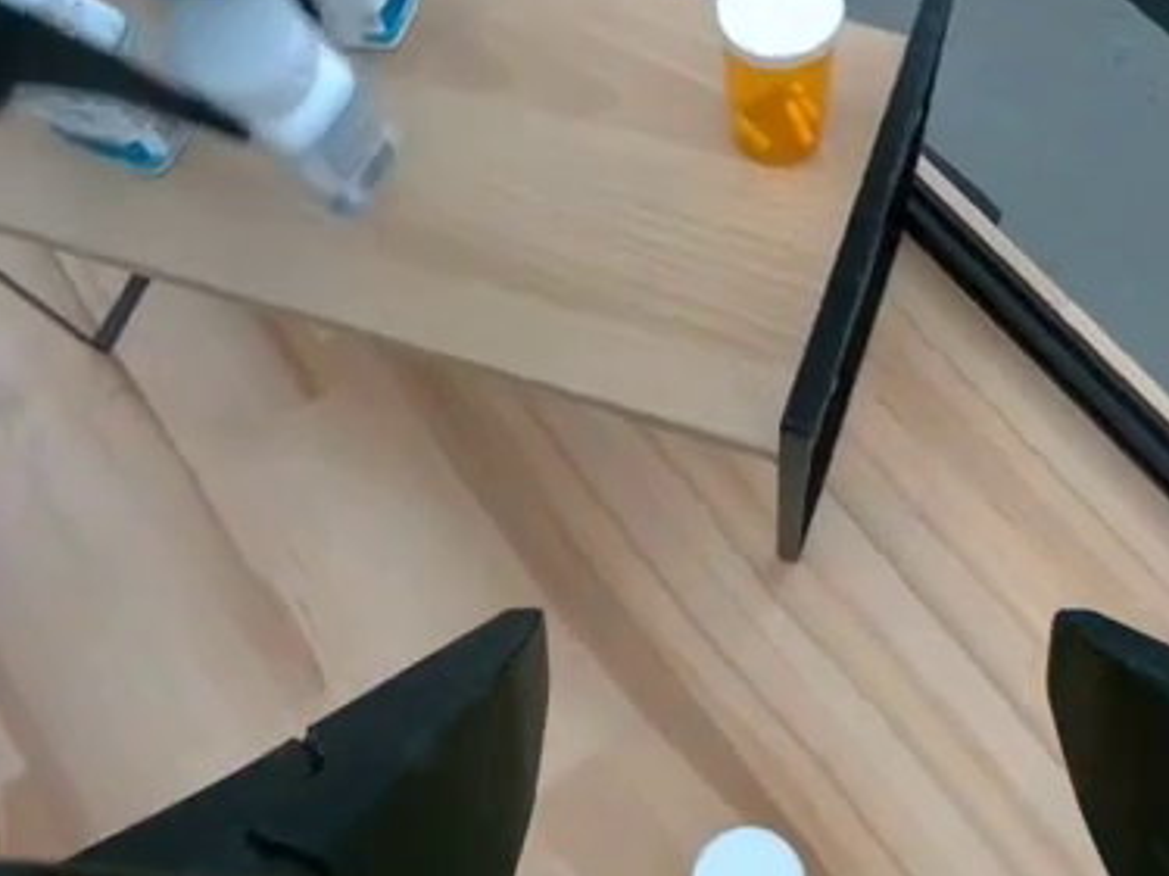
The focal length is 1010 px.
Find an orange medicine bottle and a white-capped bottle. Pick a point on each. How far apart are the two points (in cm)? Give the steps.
Orange medicine bottle: pixel (780, 4), depth ~ 35.0 cm
White-capped bottle: pixel (257, 60), depth ~ 28.3 cm
Gap in the image plane ~ 15.9 cm
Depth gap = 35.0 - 28.3 = 6.7 cm
Distance = sqrt(gap in the image plane**2 + depth gap**2) = sqrt(15.9**2 + 6.7**2) = 17.3 cm
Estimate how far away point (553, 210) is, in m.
0.405
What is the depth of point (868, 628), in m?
0.493
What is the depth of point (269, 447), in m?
0.537
